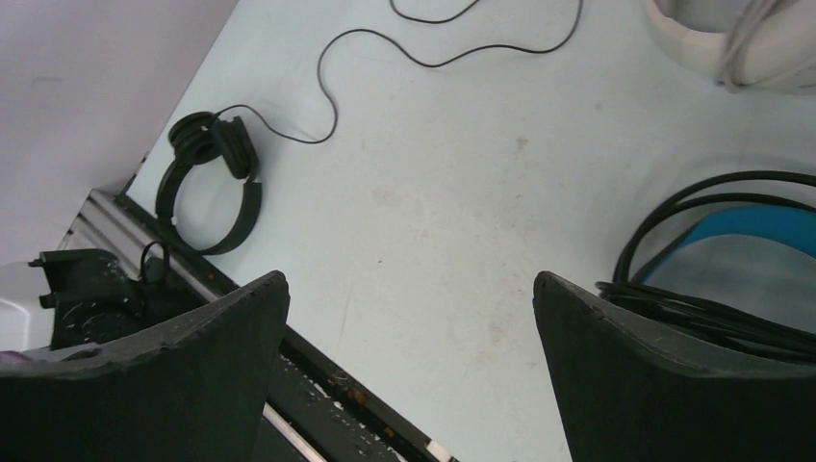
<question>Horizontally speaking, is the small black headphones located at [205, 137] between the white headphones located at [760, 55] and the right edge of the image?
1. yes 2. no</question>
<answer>2</answer>
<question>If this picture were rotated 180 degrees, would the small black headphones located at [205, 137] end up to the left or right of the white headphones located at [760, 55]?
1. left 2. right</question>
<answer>2</answer>
